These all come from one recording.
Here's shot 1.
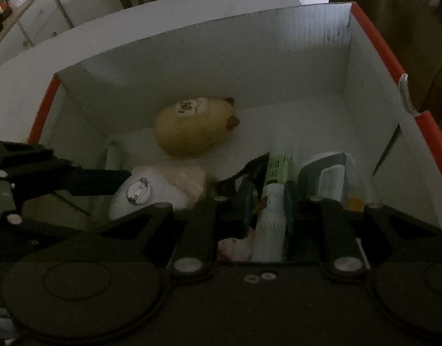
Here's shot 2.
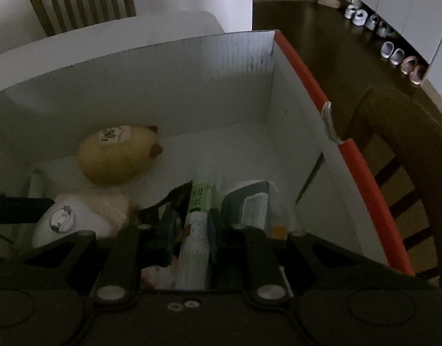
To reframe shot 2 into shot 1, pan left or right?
left
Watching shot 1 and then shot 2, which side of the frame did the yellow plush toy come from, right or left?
right
